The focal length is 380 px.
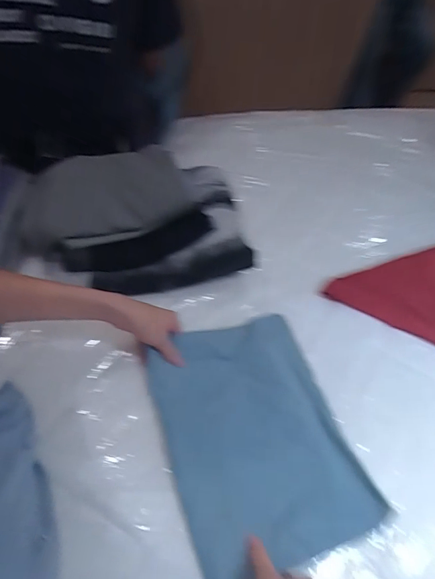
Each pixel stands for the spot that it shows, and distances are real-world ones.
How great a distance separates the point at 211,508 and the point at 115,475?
0.430 ft

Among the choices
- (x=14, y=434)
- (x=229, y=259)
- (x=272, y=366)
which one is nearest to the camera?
(x=14, y=434)

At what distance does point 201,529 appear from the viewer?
450mm

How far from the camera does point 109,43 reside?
639mm

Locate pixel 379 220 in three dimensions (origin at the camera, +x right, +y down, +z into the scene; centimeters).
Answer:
(34.5, -14.6, 80.1)

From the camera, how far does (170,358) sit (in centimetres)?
54.7

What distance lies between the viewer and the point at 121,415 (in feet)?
1.729

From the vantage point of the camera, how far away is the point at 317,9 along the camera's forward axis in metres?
0.598

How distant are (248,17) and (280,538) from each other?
74.4 cm

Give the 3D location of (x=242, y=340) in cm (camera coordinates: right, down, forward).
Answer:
(3.8, 7.9, 58.6)

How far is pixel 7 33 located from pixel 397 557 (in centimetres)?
88.6

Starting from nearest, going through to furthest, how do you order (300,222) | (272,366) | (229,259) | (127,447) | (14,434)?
(14,434), (127,447), (272,366), (229,259), (300,222)

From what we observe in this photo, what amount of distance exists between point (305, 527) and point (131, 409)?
26.5cm

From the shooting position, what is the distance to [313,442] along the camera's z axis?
0.507m

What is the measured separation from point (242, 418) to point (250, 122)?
0.789m

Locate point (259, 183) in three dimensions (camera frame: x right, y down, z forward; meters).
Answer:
(0.092, -0.232, 0.826)

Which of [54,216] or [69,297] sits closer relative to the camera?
[69,297]

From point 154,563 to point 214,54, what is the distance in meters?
0.903

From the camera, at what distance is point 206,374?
552 mm

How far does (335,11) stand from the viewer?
0.631 m

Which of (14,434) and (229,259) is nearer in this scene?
(14,434)

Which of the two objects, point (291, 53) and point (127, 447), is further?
point (291, 53)

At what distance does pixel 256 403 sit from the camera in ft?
1.765
